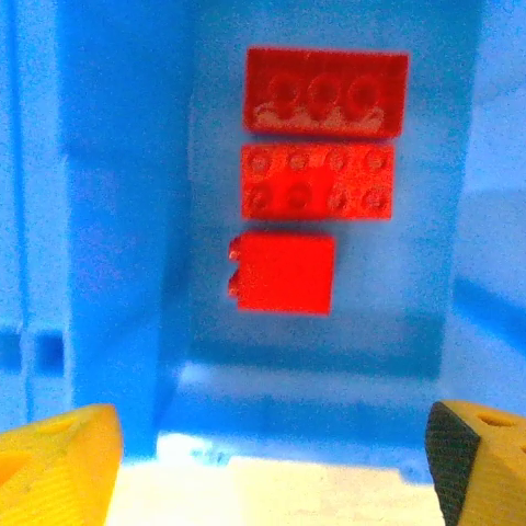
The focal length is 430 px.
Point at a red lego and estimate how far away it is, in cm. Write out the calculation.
Location: (302, 92)
Endpoints: (246, 89), (404, 96)
Span in pixels = √((404 − 246)² + (96 − 89)²) = 158 px
True span ≈ 6.3 cm
Depth = focal length × true span / span in pixels = 430 × 6.3 / 158 = 17.1 cm
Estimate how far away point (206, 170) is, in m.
0.202
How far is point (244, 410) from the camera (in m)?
0.184
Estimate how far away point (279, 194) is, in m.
0.182
